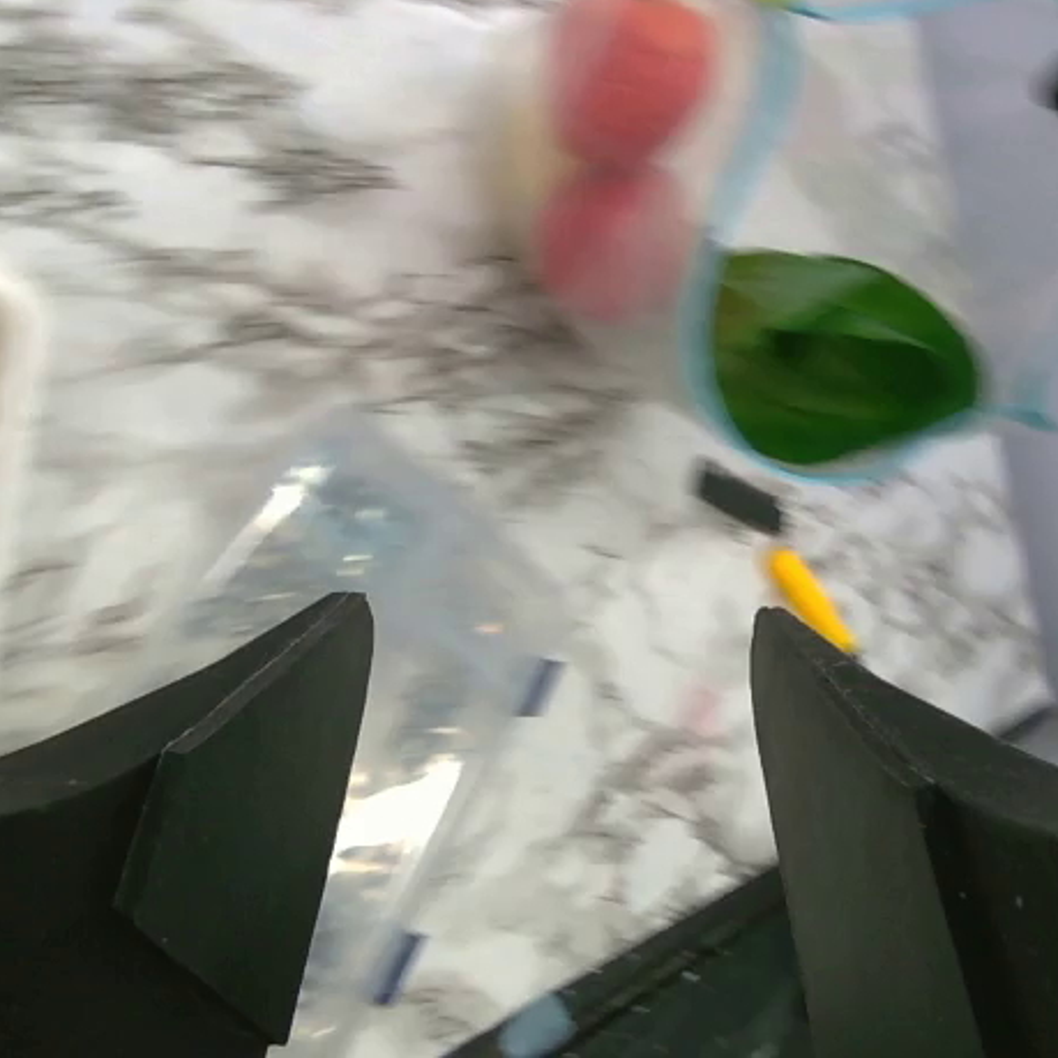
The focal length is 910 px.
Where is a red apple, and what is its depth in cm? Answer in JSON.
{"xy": [635, 49], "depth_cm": 31.9}
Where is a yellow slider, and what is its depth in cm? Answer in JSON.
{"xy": [794, 575], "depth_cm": 54.6}
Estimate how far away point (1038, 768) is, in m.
0.08
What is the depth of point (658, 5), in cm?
32.1
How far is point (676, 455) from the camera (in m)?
0.51
